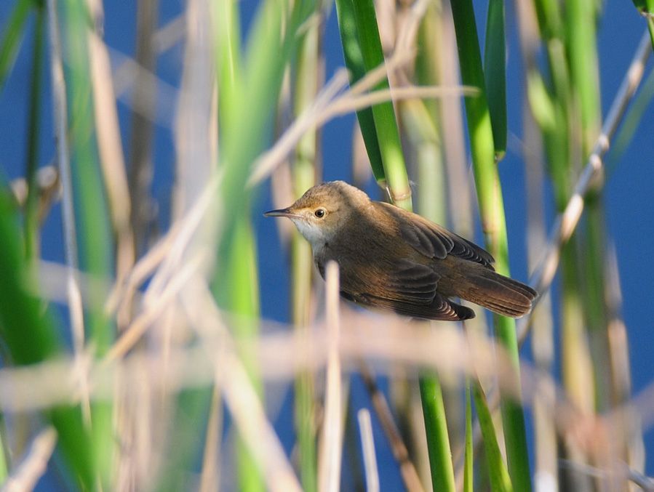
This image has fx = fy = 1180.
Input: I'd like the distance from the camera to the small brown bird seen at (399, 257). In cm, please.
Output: 52.8 centimetres.
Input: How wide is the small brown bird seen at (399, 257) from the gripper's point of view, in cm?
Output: 4.4 centimetres.
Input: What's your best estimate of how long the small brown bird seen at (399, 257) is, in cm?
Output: 12.5 centimetres.
